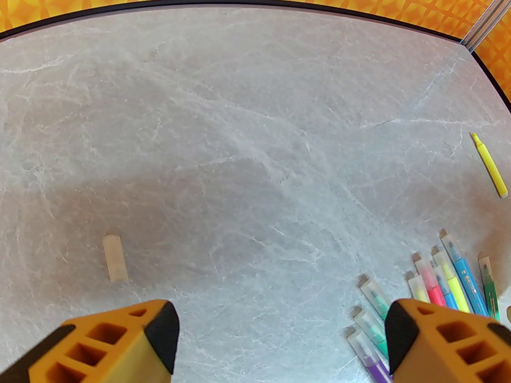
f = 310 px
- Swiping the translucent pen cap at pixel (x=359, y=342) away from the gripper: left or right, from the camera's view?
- Right.
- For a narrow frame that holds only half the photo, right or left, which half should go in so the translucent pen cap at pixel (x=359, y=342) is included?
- Right.
